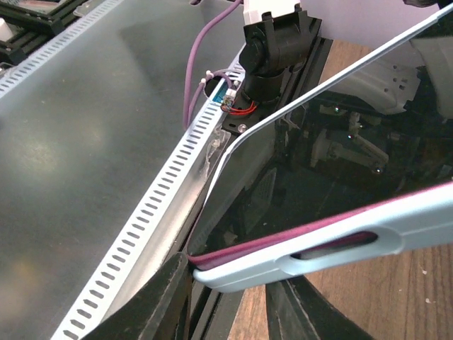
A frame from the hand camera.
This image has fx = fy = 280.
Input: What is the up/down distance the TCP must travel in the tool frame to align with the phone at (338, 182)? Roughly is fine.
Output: It's 4 centimetres up.
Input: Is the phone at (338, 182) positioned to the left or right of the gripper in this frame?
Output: Looks like right.
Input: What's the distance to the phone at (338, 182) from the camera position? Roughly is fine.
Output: 7 centimetres.
